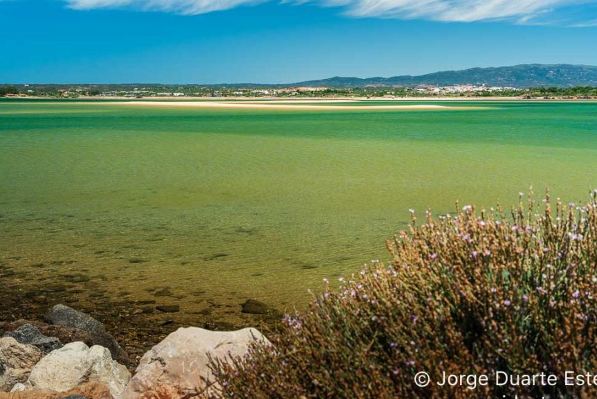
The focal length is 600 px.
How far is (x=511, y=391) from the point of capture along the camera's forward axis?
9.65 ft

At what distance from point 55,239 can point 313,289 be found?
6.27 m

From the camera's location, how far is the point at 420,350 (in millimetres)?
3235

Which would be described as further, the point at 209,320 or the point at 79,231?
the point at 79,231

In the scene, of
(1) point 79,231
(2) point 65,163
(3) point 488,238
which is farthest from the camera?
(2) point 65,163

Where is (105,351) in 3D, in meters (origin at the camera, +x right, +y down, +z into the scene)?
(-2.13, 1.68, 6.63)

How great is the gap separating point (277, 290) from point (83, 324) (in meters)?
2.88

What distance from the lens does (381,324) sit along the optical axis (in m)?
3.59

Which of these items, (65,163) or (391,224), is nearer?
(391,224)

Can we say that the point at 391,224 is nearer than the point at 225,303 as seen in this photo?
No

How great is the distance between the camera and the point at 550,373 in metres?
2.98

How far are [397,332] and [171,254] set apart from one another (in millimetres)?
8492

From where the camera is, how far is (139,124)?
54.0m

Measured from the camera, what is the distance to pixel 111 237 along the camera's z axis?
12583 millimetres

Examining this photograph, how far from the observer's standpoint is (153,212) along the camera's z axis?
599 inches

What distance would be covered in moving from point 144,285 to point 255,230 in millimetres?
3865

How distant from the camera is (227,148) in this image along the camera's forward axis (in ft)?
105

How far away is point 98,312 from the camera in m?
8.75

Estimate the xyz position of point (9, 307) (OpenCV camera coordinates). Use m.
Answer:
(-4.30, 1.61, 8.94)

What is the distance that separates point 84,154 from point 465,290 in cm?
2887

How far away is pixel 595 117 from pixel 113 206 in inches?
2512

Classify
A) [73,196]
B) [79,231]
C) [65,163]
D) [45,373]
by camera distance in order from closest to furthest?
[45,373] < [79,231] < [73,196] < [65,163]

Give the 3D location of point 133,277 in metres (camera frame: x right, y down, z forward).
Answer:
(-2.76, 1.30, 10.02)
